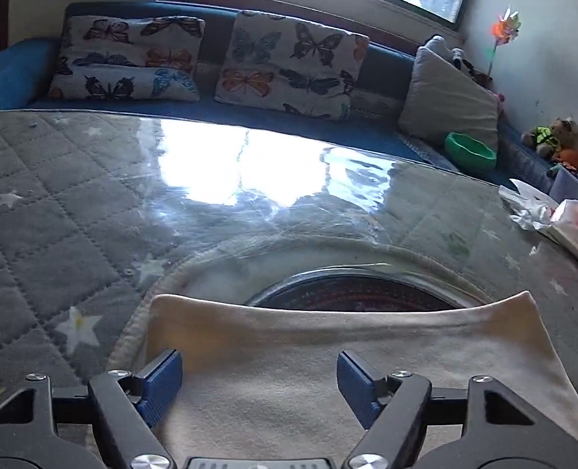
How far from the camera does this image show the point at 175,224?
0.832ft

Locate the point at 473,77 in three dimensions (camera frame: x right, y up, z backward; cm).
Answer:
(106.1, 91.4, -183.0)

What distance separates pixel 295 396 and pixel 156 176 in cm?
21.3

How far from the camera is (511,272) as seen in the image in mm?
328

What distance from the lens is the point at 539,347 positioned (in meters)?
0.233

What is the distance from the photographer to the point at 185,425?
138 mm

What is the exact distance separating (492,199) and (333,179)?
260 mm

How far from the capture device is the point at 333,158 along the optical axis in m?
0.411

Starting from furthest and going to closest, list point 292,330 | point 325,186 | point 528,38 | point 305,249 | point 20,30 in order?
point 528,38, point 20,30, point 325,186, point 305,249, point 292,330

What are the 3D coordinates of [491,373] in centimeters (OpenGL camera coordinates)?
(13.6, -8.8, -21.1)

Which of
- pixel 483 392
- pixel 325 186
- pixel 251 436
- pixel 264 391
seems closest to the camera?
pixel 483 392

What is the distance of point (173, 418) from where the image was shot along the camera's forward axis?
13.9cm

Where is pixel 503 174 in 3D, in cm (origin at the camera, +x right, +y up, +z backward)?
(106.9, 31.7, -163.6)

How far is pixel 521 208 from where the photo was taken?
0.454 metres

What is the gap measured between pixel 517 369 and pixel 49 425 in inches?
10.72

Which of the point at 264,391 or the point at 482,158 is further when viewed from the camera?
the point at 482,158

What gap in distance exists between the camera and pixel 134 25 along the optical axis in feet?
4.245

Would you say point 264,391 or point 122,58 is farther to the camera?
point 122,58

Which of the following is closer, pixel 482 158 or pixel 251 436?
pixel 251 436

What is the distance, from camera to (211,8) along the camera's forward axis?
143.8 cm

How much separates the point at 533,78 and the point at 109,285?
2440mm

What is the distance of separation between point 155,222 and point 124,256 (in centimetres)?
4.1

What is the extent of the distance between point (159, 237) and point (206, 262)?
38 mm
